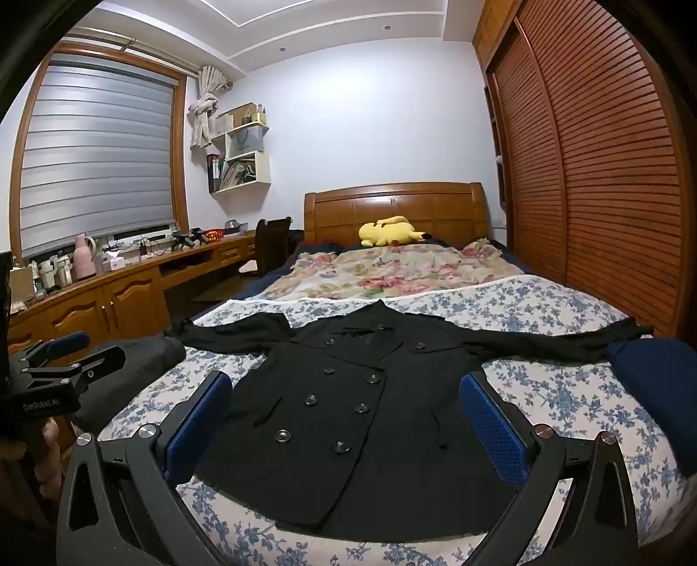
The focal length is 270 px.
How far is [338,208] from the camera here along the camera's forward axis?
2.079 m

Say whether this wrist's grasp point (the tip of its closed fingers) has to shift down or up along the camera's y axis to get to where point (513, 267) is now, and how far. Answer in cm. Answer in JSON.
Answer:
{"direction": "up", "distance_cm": 18.8}

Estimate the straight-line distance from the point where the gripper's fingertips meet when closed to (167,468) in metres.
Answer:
0.095

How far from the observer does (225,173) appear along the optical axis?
6.691 ft

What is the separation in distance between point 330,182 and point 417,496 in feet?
7.346

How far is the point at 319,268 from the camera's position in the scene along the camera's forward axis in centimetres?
160.6

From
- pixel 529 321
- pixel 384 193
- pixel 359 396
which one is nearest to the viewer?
pixel 359 396

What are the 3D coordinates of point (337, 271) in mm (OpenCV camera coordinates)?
(-53, -143, 1492)

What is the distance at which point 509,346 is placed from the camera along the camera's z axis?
0.479 metres

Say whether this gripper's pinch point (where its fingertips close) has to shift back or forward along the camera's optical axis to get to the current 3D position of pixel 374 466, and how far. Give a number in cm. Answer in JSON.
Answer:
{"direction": "forward", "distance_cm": 15.4}

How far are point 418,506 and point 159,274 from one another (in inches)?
59.48

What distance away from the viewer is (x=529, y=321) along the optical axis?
1.879ft

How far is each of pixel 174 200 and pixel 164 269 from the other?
796mm

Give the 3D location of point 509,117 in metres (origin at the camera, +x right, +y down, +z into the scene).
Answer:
(1.026, -1.134, 1.163)

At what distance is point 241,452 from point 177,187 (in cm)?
214.2

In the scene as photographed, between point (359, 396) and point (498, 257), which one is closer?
point (359, 396)

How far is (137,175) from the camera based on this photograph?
1.325m

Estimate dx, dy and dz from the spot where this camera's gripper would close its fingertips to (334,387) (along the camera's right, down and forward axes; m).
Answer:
(-0.025, 0.130, 0.344)

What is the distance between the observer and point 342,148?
1998 mm

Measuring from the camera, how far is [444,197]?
1883 millimetres

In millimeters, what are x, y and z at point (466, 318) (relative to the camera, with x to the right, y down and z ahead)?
(338, 60, 700)

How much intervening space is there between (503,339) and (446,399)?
211 millimetres

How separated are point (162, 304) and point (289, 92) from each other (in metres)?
2.107

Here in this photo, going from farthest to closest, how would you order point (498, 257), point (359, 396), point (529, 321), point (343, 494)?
point (498, 257) > point (529, 321) > point (359, 396) > point (343, 494)

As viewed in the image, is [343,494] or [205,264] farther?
[205,264]

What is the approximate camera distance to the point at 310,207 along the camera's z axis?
214.3cm
